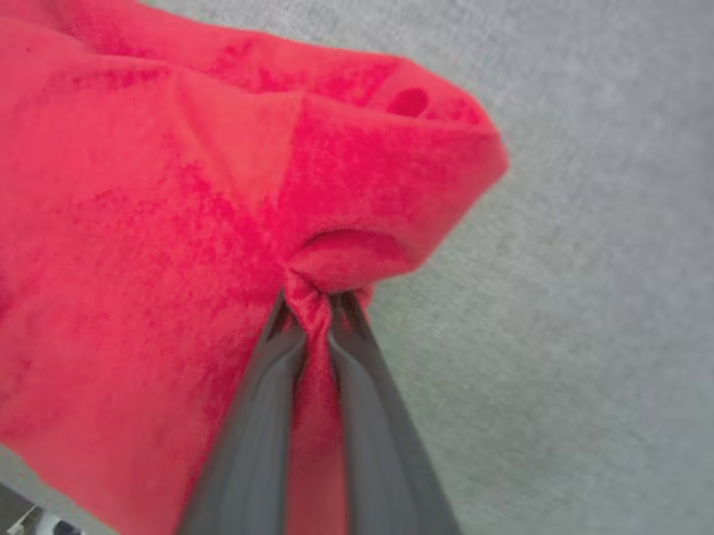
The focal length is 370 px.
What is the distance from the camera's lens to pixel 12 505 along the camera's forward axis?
28.0 cm

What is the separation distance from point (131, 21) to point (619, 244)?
20.9 centimetres

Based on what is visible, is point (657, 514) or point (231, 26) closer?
point (231, 26)

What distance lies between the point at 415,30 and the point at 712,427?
21.0 centimetres

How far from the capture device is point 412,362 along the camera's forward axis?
0.144 m

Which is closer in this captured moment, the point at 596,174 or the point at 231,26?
the point at 231,26

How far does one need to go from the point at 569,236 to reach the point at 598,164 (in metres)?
0.033

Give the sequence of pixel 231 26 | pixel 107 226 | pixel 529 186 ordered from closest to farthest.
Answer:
1. pixel 107 226
2. pixel 231 26
3. pixel 529 186

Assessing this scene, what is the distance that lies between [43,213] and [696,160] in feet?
0.855

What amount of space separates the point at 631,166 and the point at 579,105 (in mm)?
33

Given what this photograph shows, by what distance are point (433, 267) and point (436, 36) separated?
92 millimetres

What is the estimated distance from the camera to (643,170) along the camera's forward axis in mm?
162

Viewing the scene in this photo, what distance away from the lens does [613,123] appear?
0.527ft

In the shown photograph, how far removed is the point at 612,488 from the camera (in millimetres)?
161

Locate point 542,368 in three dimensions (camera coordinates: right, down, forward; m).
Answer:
(0.072, 0.040, 0.152)

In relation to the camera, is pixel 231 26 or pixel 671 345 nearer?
pixel 231 26

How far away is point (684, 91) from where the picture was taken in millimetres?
170

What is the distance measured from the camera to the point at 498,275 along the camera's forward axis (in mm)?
148

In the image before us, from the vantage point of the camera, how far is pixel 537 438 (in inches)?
6.04

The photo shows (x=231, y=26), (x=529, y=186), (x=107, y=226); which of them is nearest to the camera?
(x=107, y=226)

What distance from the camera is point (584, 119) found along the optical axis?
0.158 meters

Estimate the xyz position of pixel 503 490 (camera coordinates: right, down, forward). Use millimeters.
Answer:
(59, 90, 153)

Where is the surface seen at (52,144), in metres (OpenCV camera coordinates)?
(-0.102, -0.041, 0.107)
